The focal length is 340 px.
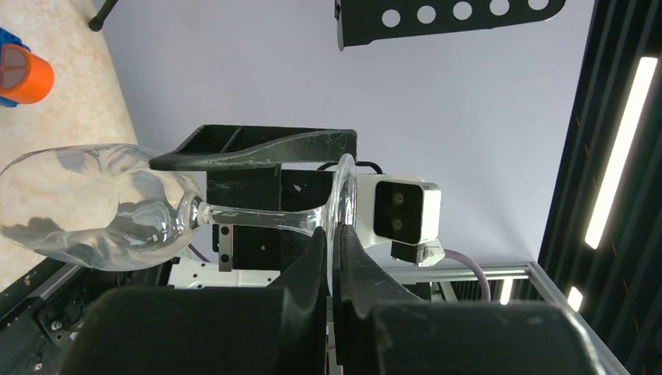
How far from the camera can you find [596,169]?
204.9cm

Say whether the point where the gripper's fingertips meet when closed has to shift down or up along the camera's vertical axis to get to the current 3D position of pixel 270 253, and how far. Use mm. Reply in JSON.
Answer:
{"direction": "down", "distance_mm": 28}

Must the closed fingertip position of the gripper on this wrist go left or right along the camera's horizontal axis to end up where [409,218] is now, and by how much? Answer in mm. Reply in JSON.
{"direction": "right", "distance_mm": 51}

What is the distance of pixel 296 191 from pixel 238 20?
0.562 metres

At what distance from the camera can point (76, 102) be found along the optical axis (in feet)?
1.812

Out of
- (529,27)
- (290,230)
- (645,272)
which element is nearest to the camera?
(290,230)

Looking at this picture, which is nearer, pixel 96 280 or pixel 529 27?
pixel 96 280

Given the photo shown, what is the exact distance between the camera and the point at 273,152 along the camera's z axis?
0.632 ft

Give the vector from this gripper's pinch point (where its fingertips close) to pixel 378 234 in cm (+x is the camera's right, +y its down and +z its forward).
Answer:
(3.1, 1.6, 10.4)

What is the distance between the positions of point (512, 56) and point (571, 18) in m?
0.122

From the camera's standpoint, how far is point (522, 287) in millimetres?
913

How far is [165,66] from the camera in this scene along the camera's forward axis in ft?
2.321

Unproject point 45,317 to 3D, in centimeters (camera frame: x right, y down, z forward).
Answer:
(-40.6, 18.2, 46.6)

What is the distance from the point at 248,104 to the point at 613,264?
224.3 centimetres

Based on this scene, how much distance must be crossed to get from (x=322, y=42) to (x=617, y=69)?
2.046 metres

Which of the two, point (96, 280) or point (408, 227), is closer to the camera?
point (408, 227)

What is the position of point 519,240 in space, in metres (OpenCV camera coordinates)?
(0.472, 0.136, 0.865)

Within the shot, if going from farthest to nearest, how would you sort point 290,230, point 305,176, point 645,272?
point 645,272
point 305,176
point 290,230

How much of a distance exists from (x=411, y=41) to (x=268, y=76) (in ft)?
0.993

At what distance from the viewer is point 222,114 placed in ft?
2.455

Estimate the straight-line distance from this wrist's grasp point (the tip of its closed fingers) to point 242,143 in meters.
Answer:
0.100

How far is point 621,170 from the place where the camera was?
6.087ft

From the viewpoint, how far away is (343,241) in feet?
0.397

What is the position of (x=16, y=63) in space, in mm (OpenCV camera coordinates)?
(-381, -147, 397)

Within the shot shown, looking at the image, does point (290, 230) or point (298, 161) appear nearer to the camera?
point (298, 161)

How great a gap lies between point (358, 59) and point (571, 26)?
16.59 inches

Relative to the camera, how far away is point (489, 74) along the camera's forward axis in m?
0.697
